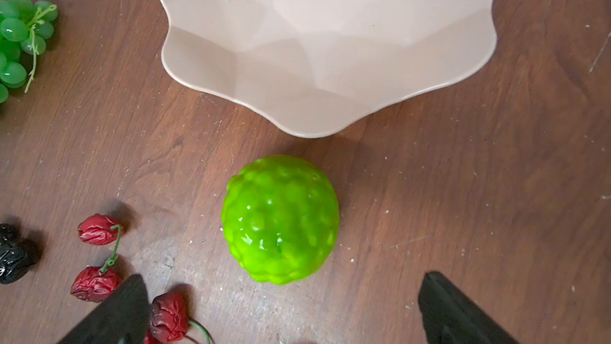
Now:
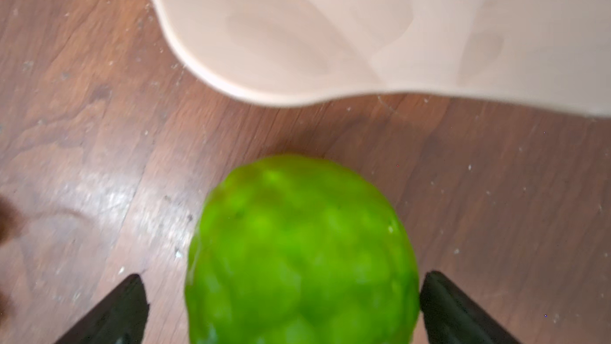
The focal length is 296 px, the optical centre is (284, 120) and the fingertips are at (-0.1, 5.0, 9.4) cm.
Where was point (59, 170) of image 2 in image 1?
[157, 186]
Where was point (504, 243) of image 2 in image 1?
[417, 203]
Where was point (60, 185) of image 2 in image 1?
[158, 195]
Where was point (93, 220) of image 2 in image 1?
[175, 213]
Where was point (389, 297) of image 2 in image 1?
[306, 200]
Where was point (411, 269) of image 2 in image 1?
[325, 196]
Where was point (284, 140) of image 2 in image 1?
[275, 153]
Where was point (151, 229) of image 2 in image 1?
[206, 215]
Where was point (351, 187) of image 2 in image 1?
[295, 162]
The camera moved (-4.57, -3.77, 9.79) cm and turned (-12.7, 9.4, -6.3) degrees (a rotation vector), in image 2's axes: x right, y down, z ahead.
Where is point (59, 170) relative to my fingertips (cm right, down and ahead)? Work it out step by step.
Match in image 1: (157, 186)
Lens distortion: small
Without the rotation = (157, 186) rotated by (12.7, -9.4, 6.3) degrees = (94, 104)
Parallax in y = 104 - 170 = -66 px
Pixels from centre = 104 - 120 = -16 px
Depth = (focal length * move down - pixels from centre * move ahead) / parallax = (296 * (-3.77) - (-16) * 9.79) / (-66) = (-1115.92 - (-156.64)) / (-66) = -959.28 / (-66) = 14.5 cm
Right of the camera ~ -11.0 cm
Down from the camera ~ 2.3 cm
Offset = (right, down, depth) - fingertips = (-11.0, 2.3, 14.5) - (-0.1, 5.0, 9.4) = (-10.9, -2.7, 5.1) cm
If I closed now, would that point be between the fingertips? no
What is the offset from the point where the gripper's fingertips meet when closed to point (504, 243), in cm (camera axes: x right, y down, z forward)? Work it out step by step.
Match in image 1: (417, 203)
Lens distortion: small
Without the rotation = (417, 203) rotated by (12.7, -9.4, 6.3) degrees = (353, 143)
Parallax in x = 353 - 504 = -151 px
Pixels from centre = 353 - 284 = 69 px
Depth = (focal length * move right - pixels from centre * move ahead) / parallax = (296 * (-4.57) - 69 * 9.79) / (-151) = (-1352.72 - 675.51) / (-151) = -2028.23 / (-151) = 13.4 cm
Right of the camera ~ 10.0 cm
Down from the camera ~ 5.2 cm
Offset = (right, down, depth) - fingertips = (10.0, 5.2, 13.4) - (-0.1, 5.0, 9.4) = (10.1, 0.2, 4.0) cm
If I closed now, would that point be between the fingertips? no
